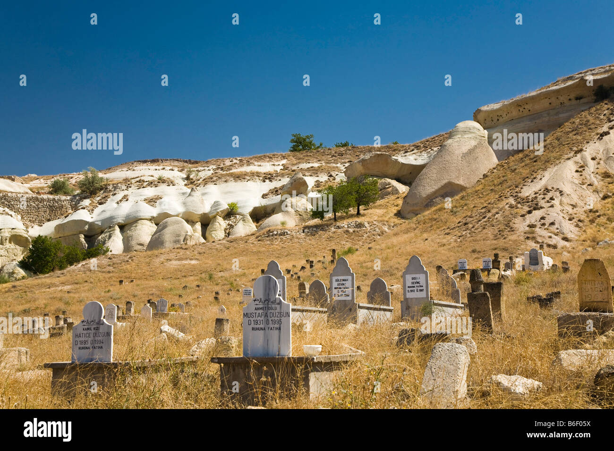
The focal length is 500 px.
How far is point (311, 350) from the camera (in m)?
5.660
